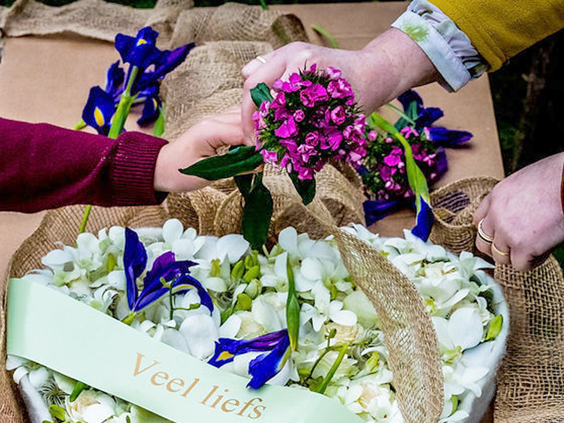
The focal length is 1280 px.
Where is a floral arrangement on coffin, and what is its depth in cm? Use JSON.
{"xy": [260, 347], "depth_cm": 123.7}
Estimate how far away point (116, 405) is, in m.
1.232
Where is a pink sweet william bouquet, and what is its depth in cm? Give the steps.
Location: (291, 141)
Endpoints: (241, 228), (347, 81)
Apparent span = sqrt((347 - 241)^2 + (228 - 81)^2) = 181 px
Real span ≈ 15.4 cm
Depth = focal length * real span / apparent span = 1280 * 15.4 / 181 = 108.9 cm
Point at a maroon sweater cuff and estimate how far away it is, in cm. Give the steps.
Location: (133, 171)
Endpoints: (125, 205), (142, 132)
Apparent span = sqrt((142 - 125)^2 + (205 - 132)^2) = 75 px
Real span ≈ 7.9 cm
Depth = focal length * real span / apparent span = 1280 * 7.9 / 75 = 134.8 cm
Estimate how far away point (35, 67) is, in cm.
165.3
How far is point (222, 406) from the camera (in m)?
1.203
